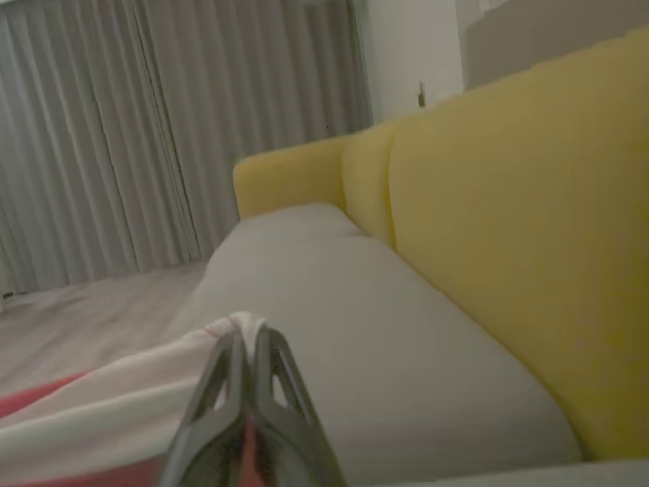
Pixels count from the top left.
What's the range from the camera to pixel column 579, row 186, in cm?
53.5 cm
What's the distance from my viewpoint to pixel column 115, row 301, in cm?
282.8 cm
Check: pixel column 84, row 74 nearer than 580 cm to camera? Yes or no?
yes
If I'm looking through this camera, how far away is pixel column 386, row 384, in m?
0.565 m
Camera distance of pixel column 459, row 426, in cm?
50.5 cm
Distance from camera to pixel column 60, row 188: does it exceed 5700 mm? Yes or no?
no
